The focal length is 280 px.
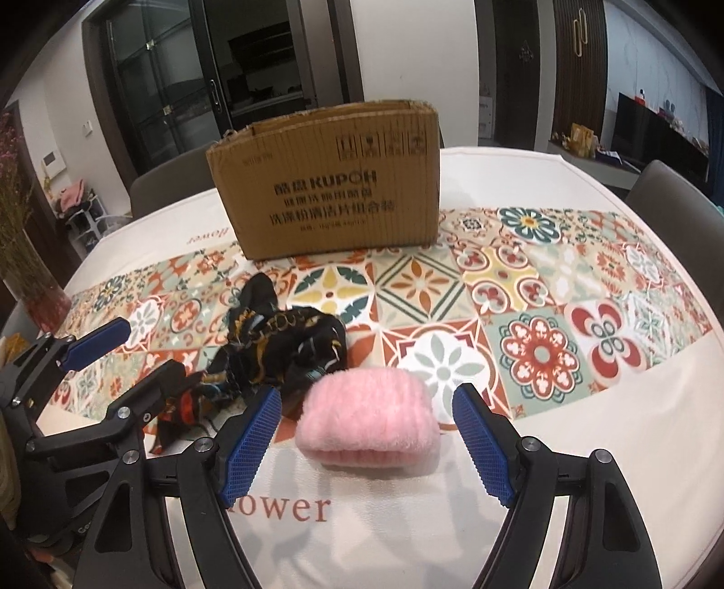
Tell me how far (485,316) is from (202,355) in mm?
276

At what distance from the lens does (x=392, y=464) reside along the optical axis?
0.149m

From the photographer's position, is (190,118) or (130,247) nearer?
(130,247)

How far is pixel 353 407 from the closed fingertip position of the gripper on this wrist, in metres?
0.023

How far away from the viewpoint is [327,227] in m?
0.288

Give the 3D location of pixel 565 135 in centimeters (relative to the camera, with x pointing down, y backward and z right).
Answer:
(-154.4, -159.9, 174.6)

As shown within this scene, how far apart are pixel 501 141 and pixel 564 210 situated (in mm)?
3270

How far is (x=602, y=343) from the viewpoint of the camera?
0.197m

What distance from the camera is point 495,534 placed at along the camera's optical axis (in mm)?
123

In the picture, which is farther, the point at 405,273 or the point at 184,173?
the point at 184,173

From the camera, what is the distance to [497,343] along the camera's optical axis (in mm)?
217

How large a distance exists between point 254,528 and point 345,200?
0.297 metres

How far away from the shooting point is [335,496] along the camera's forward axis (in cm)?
15.6

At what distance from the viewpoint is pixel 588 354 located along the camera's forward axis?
194 mm

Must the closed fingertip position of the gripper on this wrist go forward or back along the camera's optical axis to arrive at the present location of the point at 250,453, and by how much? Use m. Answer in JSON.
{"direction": "back", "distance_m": 0.048}

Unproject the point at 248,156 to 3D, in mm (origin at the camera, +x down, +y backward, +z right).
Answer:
(-149, -221, -114)

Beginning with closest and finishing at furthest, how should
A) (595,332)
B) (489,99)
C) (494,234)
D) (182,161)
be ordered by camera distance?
1. (595,332)
2. (494,234)
3. (182,161)
4. (489,99)

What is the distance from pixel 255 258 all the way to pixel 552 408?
0.346m

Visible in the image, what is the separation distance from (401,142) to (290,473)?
11.11 inches

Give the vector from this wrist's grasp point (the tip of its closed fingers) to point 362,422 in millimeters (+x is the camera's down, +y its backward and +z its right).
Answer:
(20, -8, -3)

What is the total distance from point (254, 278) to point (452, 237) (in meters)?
0.237

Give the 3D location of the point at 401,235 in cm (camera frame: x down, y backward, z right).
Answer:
(-8.3, -29.6, 3.8)

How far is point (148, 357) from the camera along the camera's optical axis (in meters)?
0.250

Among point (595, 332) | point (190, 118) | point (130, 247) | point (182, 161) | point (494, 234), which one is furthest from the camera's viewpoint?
point (190, 118)

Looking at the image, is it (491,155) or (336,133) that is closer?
(336,133)

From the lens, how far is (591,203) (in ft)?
1.200

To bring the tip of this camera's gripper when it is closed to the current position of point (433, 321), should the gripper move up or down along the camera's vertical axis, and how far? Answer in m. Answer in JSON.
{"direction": "up", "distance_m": 0.028}
